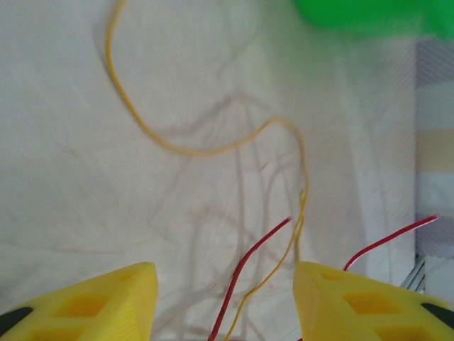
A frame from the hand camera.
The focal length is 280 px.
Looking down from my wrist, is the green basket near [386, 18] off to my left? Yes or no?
No

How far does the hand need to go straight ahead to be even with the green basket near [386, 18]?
About 5.6 in

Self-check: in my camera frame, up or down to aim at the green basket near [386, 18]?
Up

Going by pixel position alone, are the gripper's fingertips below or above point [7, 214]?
Below

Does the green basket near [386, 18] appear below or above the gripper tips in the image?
Above

